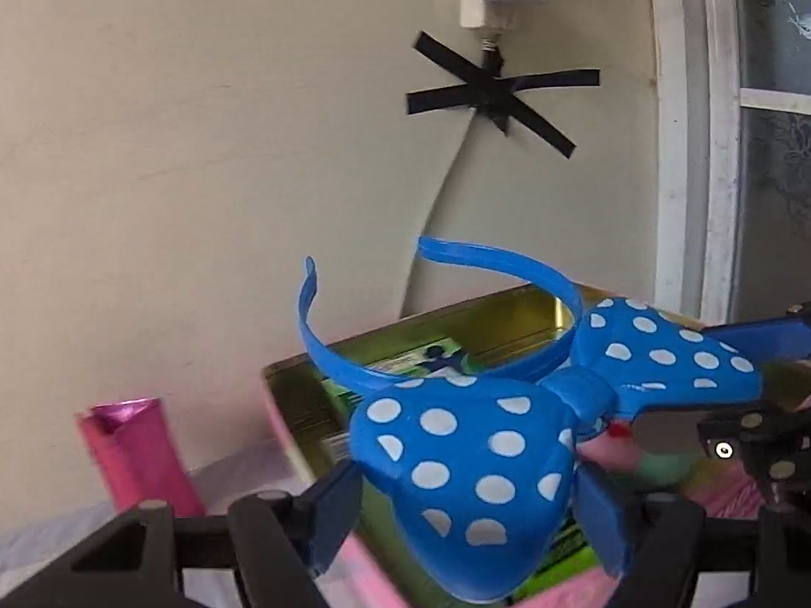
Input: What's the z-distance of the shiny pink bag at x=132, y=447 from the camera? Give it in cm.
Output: 26.1
